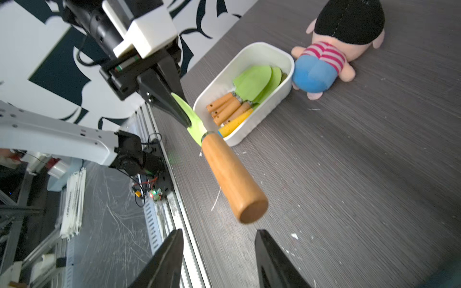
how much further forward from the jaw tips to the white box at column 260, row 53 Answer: 40.6 centimetres
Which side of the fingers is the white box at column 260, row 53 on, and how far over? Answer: 9.2 centimetres right
